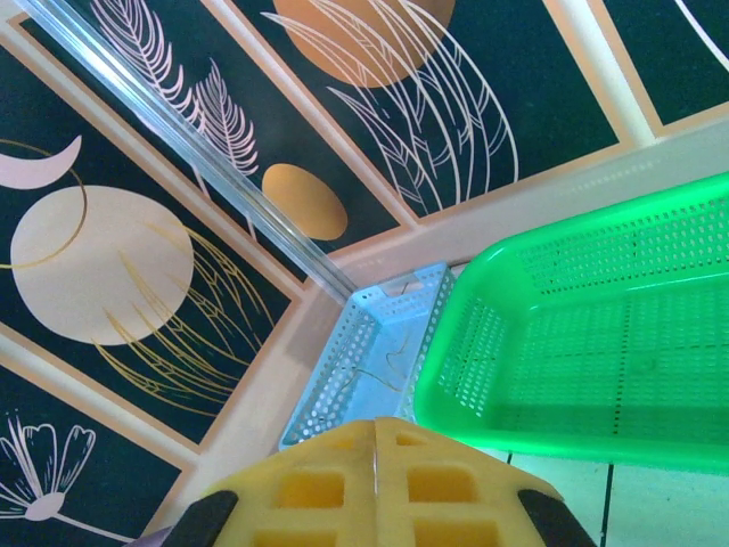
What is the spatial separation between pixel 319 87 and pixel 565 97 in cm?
31.5

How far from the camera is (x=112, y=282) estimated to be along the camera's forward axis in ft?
2.276

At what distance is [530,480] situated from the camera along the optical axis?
2.59 inches

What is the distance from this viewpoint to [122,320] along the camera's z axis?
692 millimetres

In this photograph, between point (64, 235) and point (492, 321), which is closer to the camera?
point (492, 321)

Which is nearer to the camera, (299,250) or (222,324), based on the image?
(222,324)

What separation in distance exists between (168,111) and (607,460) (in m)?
0.797

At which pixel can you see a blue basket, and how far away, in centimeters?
(376, 354), 74.7 centimeters

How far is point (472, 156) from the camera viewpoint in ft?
1.959

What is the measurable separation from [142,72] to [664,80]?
738 mm

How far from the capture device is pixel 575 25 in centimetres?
43.3

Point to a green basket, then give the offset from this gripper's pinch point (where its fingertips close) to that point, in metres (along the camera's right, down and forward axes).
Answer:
[592, 331], offset (0.249, 0.023, 0.397)

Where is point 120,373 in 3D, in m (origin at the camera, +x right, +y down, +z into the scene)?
(-0.370, 0.144, 0.678)

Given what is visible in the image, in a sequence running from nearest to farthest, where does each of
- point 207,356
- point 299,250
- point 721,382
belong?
point 721,382 → point 207,356 → point 299,250

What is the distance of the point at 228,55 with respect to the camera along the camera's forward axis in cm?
63.7

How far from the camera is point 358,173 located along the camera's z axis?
709mm

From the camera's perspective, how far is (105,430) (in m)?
0.651

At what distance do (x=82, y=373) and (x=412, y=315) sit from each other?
0.504m

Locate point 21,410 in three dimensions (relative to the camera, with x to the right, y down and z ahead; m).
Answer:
(-0.457, 0.176, 0.593)
